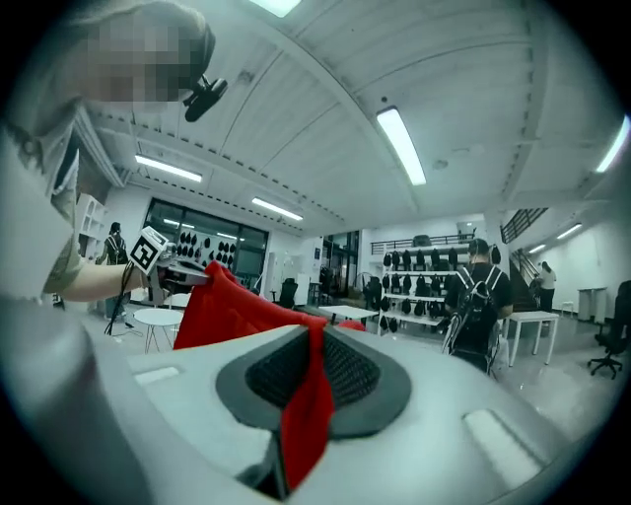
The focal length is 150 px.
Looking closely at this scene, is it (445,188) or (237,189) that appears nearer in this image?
(445,188)

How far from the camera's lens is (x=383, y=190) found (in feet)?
8.317

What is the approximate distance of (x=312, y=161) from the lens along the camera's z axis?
2022mm

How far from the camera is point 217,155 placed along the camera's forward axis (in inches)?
72.21

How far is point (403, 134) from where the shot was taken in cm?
102.0

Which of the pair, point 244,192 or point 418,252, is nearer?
point 418,252

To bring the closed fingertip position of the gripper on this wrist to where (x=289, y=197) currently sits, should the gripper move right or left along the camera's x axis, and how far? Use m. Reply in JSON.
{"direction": "left", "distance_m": 0.499}

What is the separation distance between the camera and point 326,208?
3.538 metres

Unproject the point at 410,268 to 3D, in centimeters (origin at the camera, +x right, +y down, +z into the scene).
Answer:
(170.8, 27.8, 240.0)

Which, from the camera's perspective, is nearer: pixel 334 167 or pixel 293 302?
pixel 334 167

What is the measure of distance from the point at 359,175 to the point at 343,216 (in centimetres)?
170.3

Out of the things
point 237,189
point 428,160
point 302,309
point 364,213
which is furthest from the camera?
point 302,309

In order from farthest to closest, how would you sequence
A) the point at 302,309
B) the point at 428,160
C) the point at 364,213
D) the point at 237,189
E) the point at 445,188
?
1. the point at 302,309
2. the point at 364,213
3. the point at 237,189
4. the point at 445,188
5. the point at 428,160

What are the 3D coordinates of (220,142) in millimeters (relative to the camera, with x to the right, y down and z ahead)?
(-1322, -1548, 1595)

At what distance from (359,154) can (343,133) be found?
1.329 ft

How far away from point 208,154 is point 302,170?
150.9 centimetres

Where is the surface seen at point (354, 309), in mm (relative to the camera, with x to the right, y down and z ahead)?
(662, 943, 2384)

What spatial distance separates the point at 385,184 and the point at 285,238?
11.148ft

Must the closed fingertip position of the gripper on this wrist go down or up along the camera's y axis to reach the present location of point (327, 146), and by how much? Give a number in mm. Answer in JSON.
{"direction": "up", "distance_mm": 1454}

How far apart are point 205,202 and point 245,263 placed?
2.079 m

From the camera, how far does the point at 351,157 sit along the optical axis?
185.9cm

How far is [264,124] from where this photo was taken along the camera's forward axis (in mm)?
1397

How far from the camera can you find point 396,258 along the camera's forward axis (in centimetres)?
251.1

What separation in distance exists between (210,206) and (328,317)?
172.99 inches

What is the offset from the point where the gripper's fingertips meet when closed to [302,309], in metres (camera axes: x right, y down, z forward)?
(-0.389, 1.675, 4.331)

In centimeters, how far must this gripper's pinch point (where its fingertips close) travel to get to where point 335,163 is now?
238.3

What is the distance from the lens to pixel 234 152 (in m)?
1.822
